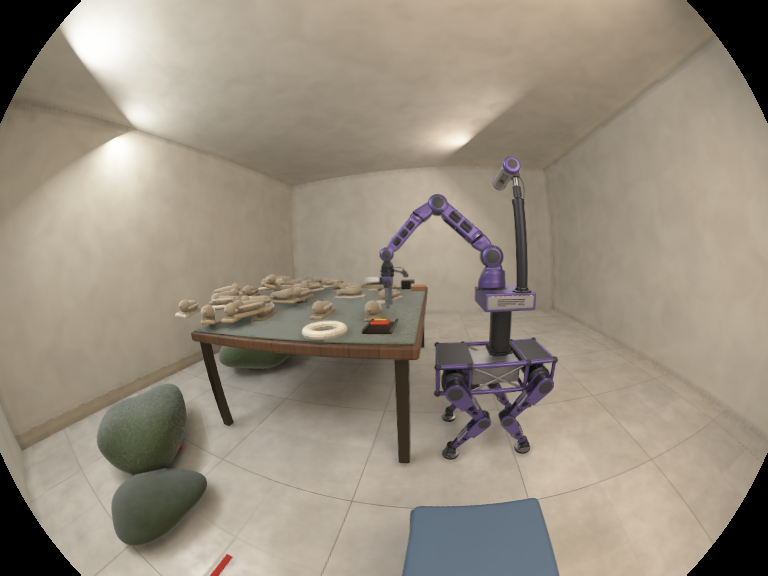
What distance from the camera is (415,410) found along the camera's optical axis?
5.249ft

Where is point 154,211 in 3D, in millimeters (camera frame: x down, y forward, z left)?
(-805, 1778, 2415)

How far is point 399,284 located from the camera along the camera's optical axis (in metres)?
4.480

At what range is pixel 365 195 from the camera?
4380mm

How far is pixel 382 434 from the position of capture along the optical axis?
53.49 inches

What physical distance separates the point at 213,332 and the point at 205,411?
0.858m

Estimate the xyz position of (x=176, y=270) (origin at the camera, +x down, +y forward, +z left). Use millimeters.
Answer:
(-196, 2145, 2324)

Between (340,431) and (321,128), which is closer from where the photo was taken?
(340,431)

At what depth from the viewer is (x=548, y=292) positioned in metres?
3.969

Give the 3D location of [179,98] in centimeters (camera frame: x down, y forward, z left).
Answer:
(-166.4, 122.3, 179.6)

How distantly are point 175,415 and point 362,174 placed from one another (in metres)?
4.480

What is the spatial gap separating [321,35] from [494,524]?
8.179ft

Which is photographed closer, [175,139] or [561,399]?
[561,399]

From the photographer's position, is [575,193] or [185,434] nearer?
[185,434]

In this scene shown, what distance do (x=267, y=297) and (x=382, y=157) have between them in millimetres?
2960

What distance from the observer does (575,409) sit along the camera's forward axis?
1.235 m

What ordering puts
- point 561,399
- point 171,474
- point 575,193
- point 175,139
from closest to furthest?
point 171,474
point 561,399
point 175,139
point 575,193

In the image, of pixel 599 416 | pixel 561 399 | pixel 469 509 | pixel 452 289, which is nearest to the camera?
pixel 469 509

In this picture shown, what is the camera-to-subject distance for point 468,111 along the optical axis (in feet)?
7.145

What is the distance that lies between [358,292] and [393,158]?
8.540 feet

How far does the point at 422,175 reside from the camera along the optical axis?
4.141 metres

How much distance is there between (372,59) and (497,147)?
246.5 cm

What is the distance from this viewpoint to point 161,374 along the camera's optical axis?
1.806m
